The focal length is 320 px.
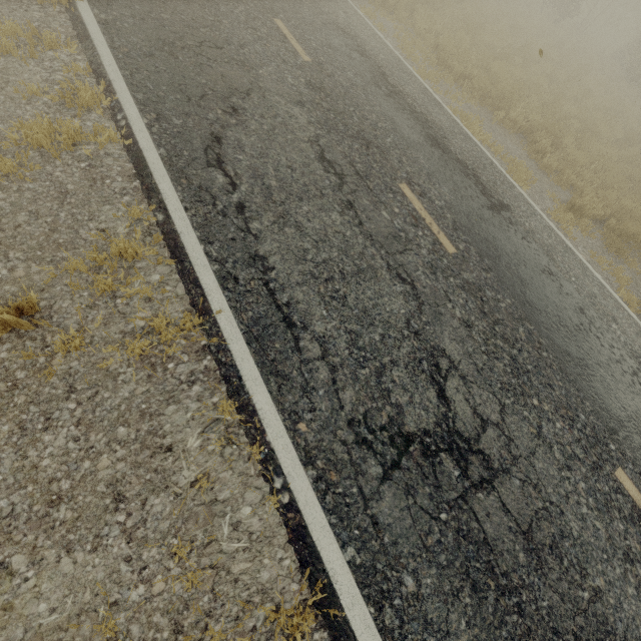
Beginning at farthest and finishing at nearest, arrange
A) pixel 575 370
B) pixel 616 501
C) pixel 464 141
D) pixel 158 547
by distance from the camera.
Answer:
pixel 464 141, pixel 575 370, pixel 616 501, pixel 158 547

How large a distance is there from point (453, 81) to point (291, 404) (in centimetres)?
1095

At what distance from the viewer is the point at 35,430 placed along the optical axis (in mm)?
2535

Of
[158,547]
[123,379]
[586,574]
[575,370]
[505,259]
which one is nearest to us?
[158,547]

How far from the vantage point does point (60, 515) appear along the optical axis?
235 centimetres

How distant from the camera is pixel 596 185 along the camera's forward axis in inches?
356

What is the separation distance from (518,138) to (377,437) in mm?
10098

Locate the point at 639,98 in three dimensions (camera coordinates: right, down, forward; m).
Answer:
(17.20, -11.96, 17.28)

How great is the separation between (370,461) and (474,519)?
118cm

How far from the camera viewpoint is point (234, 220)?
397cm

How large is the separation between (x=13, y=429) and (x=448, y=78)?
474 inches

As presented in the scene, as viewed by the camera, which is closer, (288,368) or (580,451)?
(288,368)

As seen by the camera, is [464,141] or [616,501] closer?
[616,501]

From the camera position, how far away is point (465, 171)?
655cm

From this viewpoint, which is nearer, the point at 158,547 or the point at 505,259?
the point at 158,547

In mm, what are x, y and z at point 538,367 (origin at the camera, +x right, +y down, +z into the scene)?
(2992, 640, 4402)

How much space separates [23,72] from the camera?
4.23 metres

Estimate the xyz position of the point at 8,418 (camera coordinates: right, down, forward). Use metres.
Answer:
(-2.45, 0.77, 2.52)

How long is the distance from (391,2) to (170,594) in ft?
49.8

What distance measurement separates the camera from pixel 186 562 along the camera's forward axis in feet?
7.75

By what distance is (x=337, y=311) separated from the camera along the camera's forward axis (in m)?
3.78

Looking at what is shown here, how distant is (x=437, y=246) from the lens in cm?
494

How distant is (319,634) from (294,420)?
1.61 meters
